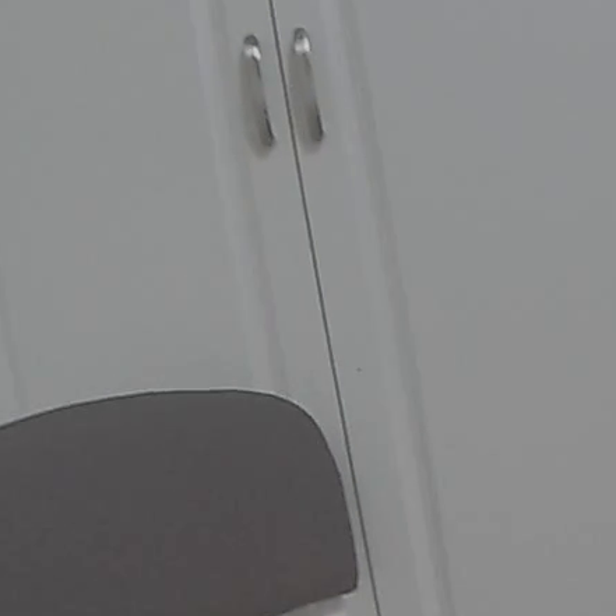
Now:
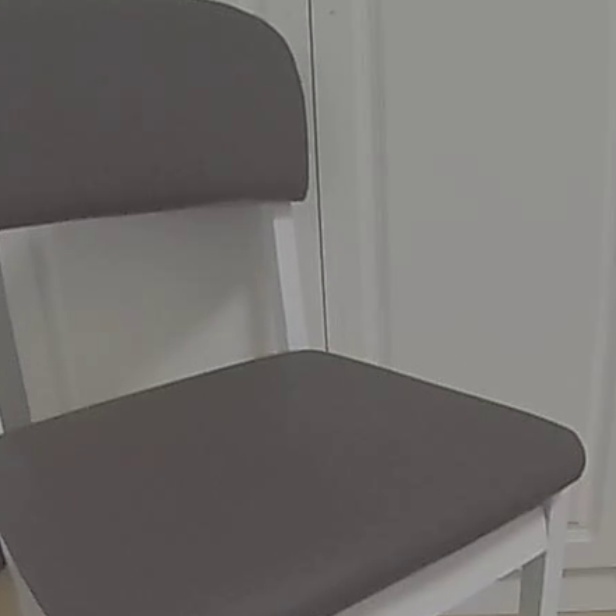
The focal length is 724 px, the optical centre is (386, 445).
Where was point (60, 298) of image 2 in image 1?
out of view
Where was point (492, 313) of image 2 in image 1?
out of view
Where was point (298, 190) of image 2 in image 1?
[348, 583]
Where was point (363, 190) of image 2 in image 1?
[421, 561]
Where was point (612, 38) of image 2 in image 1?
out of view
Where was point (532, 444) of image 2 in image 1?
out of view
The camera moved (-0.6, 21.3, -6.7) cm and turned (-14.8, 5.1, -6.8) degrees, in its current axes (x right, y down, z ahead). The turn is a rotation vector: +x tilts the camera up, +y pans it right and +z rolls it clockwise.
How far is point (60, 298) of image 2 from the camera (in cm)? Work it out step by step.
Match in image 1: out of view, so can't triangulate
Depth ≈ 82.1 cm
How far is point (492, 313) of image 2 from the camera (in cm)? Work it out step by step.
Match in image 1: out of view, so can't triangulate
Depth ≈ 83.6 cm
